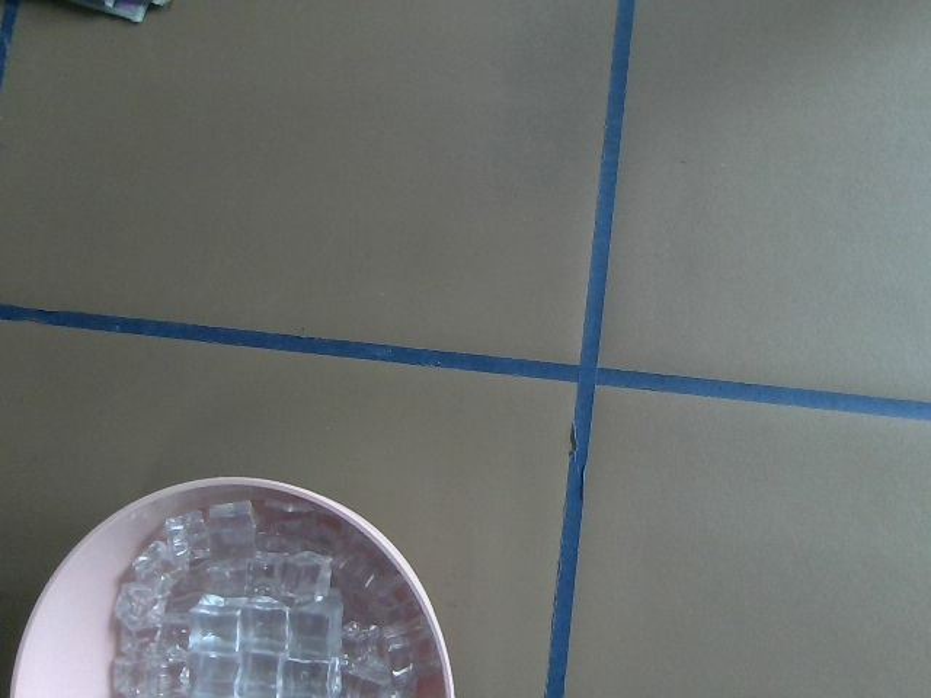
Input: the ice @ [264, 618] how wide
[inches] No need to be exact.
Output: 1 inch
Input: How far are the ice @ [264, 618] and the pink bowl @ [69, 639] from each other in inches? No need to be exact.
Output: 4 inches
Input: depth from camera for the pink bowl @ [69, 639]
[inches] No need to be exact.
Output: 13 inches
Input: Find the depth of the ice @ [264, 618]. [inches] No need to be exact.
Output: 13 inches
